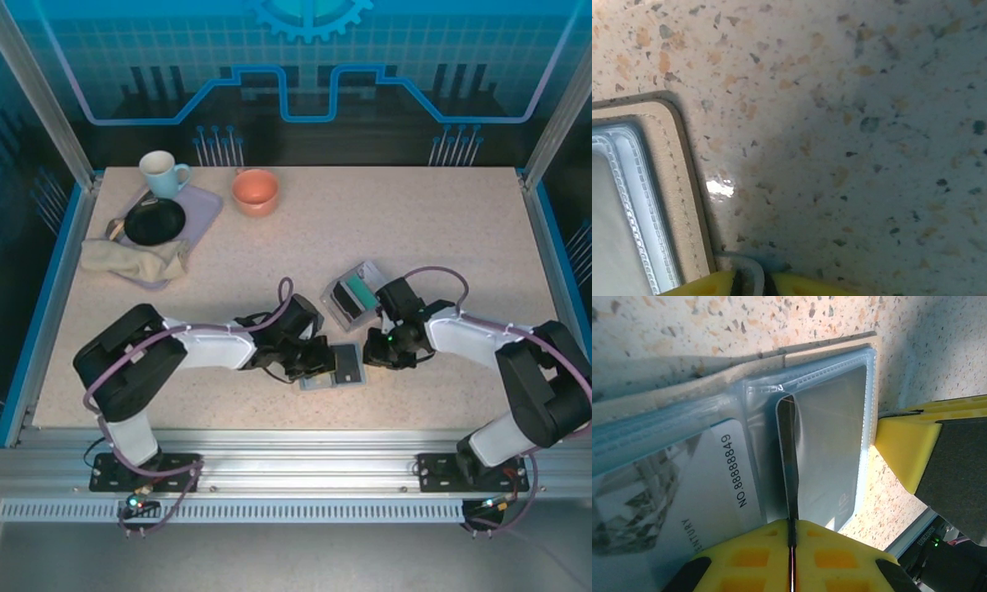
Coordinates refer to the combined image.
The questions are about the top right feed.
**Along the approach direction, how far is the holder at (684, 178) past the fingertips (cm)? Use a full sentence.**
Only counting the approach direction, the holder at (684, 178) is forward of the fingertip plane by 0.5 cm.

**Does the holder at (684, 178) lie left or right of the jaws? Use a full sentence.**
Measured against the claw, the holder at (684, 178) lies left.

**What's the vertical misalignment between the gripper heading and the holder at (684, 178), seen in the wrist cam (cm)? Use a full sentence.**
In the end effector frame, the vertical misalignment between the approach axis and the holder at (684, 178) is 3.0 cm up.

